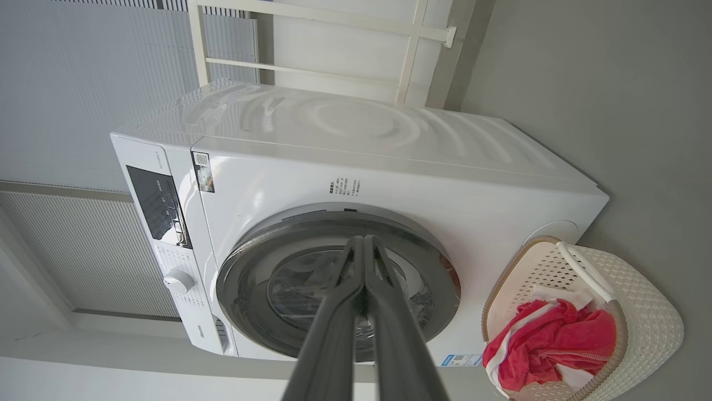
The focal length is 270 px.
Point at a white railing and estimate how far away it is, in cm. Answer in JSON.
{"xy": [414, 29], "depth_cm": 111.0}
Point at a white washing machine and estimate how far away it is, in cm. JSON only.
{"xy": [273, 170], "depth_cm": 42.0}
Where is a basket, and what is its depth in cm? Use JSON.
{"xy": [552, 263], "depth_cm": 51.3}
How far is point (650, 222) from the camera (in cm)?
41.3
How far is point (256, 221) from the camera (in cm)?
47.7
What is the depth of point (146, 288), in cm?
215.9
